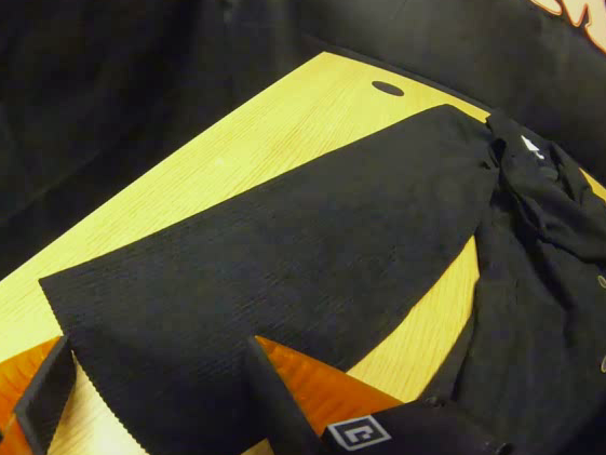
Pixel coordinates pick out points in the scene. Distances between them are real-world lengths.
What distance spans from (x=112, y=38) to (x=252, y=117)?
0.26 metres

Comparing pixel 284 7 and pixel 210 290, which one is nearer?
pixel 210 290

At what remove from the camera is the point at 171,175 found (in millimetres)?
206

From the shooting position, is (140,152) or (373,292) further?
(140,152)

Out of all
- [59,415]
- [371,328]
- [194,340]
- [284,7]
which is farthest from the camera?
[284,7]

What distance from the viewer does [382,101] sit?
1.386 feet

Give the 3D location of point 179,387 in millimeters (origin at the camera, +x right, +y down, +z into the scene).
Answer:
(-42, 74, 118)

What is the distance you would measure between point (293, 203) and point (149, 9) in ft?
1.46

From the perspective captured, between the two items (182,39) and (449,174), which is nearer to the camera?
(449,174)

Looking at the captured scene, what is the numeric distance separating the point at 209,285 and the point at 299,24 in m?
0.80

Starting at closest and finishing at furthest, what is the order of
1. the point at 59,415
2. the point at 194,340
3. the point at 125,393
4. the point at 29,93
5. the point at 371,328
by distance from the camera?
the point at 59,415 → the point at 125,393 → the point at 194,340 → the point at 371,328 → the point at 29,93

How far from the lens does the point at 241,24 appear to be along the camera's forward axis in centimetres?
68.1

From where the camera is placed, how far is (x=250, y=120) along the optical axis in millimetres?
287

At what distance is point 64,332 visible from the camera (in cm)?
11.5

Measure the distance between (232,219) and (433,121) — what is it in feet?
1.06

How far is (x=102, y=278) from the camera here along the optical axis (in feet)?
0.46

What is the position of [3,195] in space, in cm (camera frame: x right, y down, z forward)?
(-32.1, -3.7, 26.7)

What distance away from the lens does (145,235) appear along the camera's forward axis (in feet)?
0.54

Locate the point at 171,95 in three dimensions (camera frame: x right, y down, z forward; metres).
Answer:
(-0.238, -0.292, 0.580)

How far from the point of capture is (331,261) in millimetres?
189

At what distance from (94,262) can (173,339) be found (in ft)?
0.20

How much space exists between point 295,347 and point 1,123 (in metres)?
0.35

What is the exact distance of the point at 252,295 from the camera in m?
0.16
